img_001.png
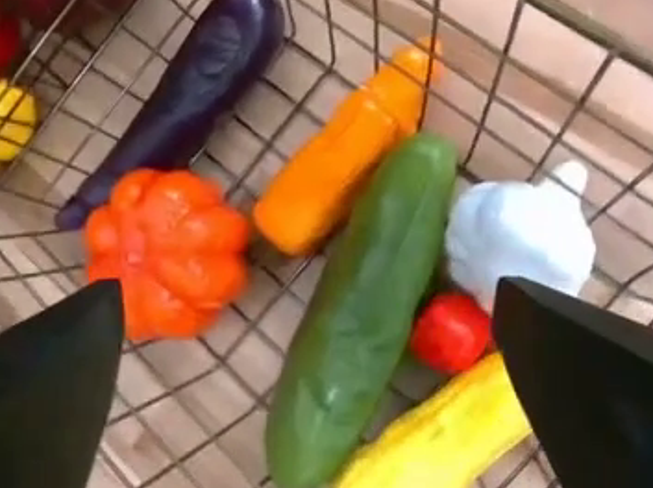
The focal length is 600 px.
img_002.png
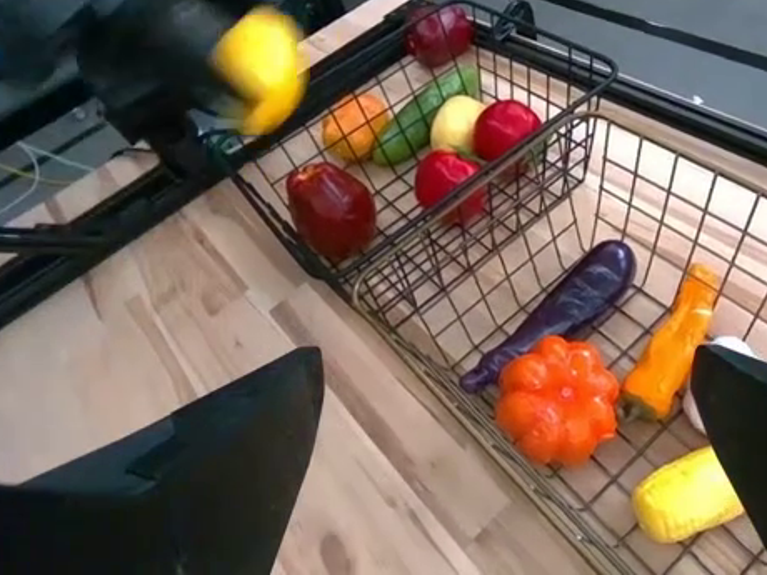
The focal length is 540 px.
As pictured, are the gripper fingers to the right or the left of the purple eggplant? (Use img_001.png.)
Right
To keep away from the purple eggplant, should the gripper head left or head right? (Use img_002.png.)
Left
